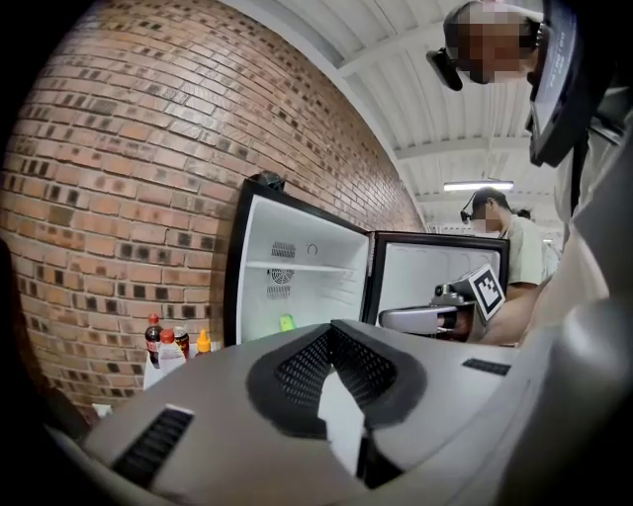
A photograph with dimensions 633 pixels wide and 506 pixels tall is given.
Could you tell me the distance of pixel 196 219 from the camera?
1.304 ft

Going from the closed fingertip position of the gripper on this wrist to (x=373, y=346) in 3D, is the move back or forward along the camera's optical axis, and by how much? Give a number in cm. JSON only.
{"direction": "back", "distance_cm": 3.9}

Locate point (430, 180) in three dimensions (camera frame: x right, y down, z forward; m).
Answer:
(1.781, -1.174, 2.156)

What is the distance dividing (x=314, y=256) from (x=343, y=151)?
0.78 meters

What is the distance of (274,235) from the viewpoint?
0.47 m

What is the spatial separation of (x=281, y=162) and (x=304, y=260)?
45.2 cm

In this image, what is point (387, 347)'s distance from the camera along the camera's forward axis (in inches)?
2.68

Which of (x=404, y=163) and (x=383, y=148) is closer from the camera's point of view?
(x=383, y=148)

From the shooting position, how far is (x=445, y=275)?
1.074 ft

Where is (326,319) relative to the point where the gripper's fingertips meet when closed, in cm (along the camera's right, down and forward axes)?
(-1.0, 20.9, 40.5)

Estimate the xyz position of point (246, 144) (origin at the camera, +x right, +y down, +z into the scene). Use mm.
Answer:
(-319, -410, 481)

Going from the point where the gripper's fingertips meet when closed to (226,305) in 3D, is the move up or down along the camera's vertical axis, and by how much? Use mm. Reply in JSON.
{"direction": "down", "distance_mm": 43}

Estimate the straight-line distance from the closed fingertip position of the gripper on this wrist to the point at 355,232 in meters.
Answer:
0.36

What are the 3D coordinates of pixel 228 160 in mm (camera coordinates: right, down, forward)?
(-361, -322, 445)

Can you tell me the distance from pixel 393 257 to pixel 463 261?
0.630ft

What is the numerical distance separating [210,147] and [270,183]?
0.32 m

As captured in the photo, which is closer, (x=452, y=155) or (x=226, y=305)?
(x=226, y=305)

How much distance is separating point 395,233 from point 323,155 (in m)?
0.65

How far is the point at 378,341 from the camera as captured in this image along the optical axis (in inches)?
2.96

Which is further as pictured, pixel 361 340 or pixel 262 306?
pixel 262 306

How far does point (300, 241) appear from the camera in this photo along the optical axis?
0.55 m

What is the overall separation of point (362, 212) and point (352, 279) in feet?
2.56

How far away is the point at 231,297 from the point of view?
22.0cm

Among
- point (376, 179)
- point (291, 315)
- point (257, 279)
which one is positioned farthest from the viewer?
point (376, 179)

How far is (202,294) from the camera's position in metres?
0.42

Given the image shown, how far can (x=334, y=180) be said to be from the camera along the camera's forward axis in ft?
2.87

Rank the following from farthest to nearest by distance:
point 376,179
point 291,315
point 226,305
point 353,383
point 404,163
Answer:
point 404,163
point 376,179
point 291,315
point 226,305
point 353,383
